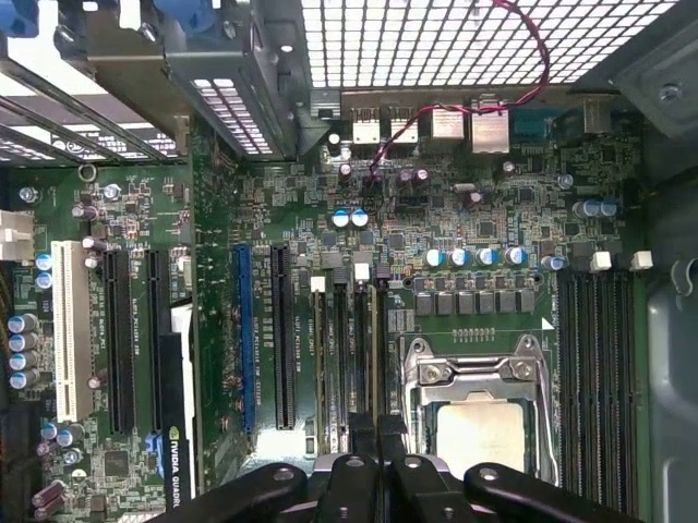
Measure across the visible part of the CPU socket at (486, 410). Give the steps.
Physical span ≈ 7.4 cm
Edge pixels: (403, 412), (550, 409)
Span in the image = √((550 − 403)² + (412 − 409)²) = 147 px
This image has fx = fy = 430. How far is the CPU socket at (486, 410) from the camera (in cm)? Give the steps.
Distance = focal length × physical span / span in the image = 430 × 7.4 / 147 = 21.6 cm
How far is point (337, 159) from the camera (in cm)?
21.8
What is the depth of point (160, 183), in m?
0.216
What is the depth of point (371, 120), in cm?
20.3
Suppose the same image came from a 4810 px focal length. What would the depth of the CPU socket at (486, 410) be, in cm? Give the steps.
Distance = focal length × physical span / span in the image = 4810 × 7.4 / 147 = 242.1 cm
